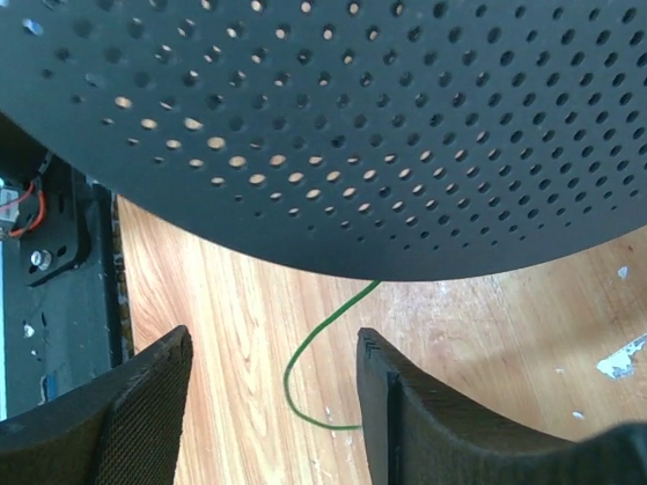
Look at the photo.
1. How far the fingers are from the black perforated plastic spool at (387, 139)? (Unit: millimetres) Digits only.
83
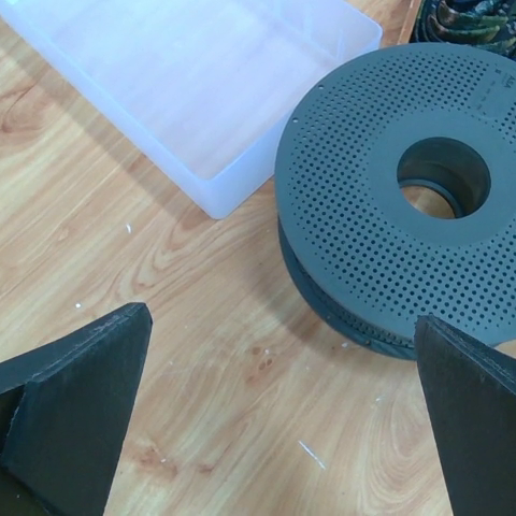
2. How far the fingers are from the translucent white tray at (197, 70)? (Unit: millimetres) Digits only.
300
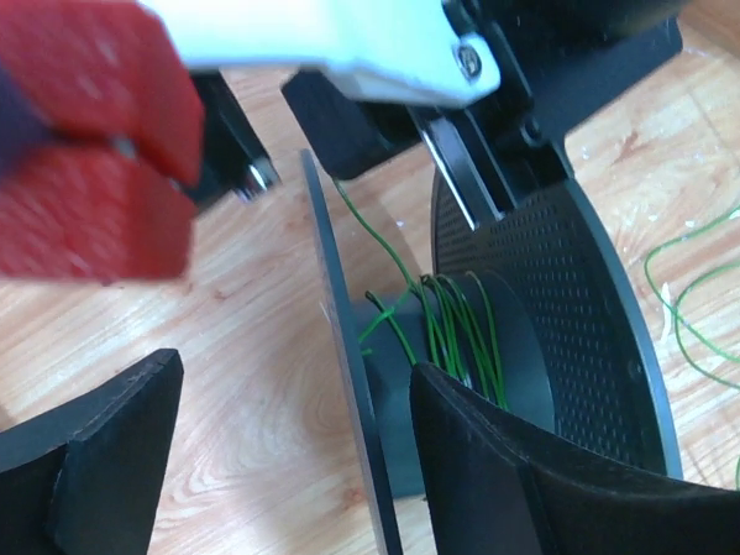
3. How far the fingers are from the black perforated spool at (544, 247)? (Unit: millimetres) Digits only.
80
